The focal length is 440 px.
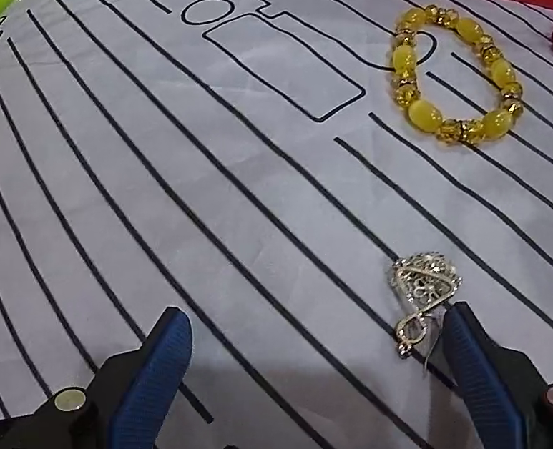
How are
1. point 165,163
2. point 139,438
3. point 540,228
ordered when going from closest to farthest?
point 139,438 < point 540,228 < point 165,163

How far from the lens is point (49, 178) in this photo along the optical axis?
0.15m

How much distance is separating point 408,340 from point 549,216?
0.225ft

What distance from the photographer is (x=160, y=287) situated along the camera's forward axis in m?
0.13

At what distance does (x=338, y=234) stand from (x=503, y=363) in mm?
66

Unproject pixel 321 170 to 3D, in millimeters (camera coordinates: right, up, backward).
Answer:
(15, 18, -147)

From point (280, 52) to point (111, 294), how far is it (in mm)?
118

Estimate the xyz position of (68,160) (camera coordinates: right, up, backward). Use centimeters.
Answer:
(-8.1, 2.3, -15.7)

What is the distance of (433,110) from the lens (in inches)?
5.88

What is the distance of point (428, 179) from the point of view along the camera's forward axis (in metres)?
0.14

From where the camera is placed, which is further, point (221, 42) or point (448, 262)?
point (221, 42)

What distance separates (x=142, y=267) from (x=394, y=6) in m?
0.17

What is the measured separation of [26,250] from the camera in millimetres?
140

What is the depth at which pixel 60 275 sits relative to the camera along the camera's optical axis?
13.5cm

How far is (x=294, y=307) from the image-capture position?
0.13 metres

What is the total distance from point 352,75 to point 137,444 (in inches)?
5.89

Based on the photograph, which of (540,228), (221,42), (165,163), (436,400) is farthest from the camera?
(221,42)

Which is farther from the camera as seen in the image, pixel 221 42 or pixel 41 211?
pixel 221 42

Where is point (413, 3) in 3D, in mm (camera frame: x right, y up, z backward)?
(66, 109, -190)

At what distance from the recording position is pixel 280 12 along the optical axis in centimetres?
19.1

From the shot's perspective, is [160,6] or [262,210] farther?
[160,6]

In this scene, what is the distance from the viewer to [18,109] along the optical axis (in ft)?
0.56

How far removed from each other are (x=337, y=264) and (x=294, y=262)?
0.01 m
